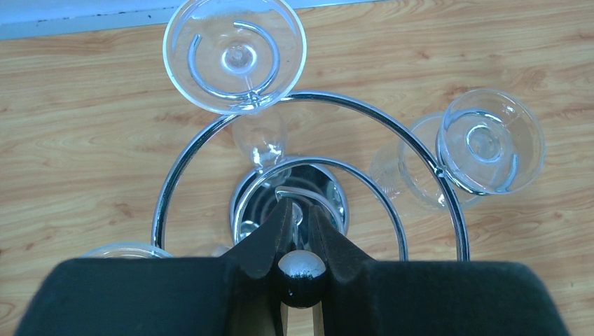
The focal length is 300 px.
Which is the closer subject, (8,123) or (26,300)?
(26,300)

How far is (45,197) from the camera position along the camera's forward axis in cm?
36.0

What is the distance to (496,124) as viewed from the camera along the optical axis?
0.159 metres

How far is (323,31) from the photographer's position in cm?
41.3

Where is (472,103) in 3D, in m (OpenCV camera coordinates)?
(0.091, -0.036, 0.160)

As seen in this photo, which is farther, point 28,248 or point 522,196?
point 522,196

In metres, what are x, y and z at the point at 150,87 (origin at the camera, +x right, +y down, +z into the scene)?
(-0.196, -0.108, 0.388)

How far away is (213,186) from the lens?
37.5 centimetres

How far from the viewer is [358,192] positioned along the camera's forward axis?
1.263 ft

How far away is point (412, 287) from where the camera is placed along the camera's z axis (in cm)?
3.2

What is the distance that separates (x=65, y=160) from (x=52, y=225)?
0.079m

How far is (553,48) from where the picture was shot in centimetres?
43.1

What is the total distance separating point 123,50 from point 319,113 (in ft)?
0.885

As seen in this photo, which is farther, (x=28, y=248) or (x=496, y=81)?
(x=496, y=81)

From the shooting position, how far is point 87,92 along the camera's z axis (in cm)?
38.2

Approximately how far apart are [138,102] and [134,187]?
110 mm

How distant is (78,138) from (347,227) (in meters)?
0.351

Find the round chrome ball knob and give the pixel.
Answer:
(302, 270)
